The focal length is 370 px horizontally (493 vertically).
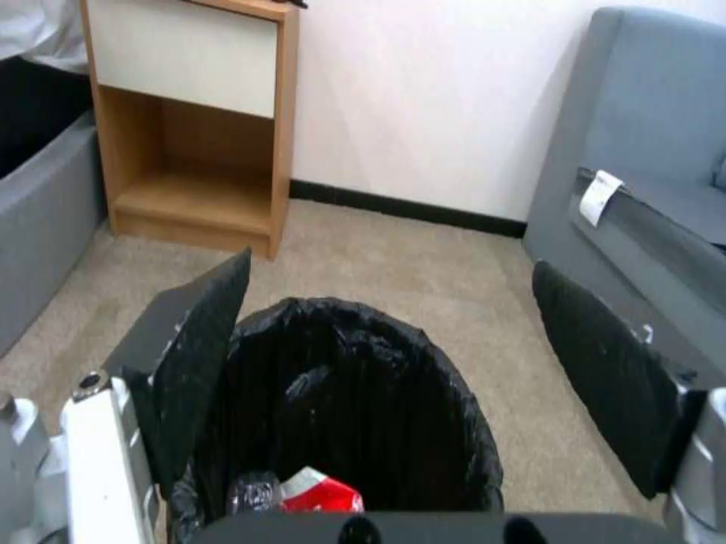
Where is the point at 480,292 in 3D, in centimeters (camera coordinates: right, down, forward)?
(32.4, 4.2, 102.6)

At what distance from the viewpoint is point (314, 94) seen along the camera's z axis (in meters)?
1.111

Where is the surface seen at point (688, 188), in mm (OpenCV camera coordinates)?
(828, -160, 936)

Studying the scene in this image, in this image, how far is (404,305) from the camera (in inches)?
35.97

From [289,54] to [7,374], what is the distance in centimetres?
69.8

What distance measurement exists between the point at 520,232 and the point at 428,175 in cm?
37.9

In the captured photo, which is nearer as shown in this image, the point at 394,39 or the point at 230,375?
the point at 230,375

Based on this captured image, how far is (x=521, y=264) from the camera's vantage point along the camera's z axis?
119.0 cm

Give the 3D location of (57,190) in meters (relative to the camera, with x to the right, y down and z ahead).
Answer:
(-0.598, -0.121, 0.713)

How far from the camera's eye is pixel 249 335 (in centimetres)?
35.4

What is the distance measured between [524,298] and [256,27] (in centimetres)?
85.1

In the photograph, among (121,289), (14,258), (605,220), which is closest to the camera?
(14,258)

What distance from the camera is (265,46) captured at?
75.3 cm

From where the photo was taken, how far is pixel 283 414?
0.407 m

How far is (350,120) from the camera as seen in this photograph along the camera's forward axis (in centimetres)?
114.5

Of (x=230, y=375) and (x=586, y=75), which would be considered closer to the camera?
(x=230, y=375)

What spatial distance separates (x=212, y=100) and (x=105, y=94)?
0.239 m

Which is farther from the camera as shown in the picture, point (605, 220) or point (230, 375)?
point (605, 220)

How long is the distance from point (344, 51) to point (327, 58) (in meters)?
0.053

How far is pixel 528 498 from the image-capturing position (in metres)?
0.604

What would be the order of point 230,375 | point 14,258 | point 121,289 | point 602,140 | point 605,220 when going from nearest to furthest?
point 230,375
point 14,258
point 121,289
point 605,220
point 602,140

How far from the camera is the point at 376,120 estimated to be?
1149 millimetres

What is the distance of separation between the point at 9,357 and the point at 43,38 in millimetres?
411
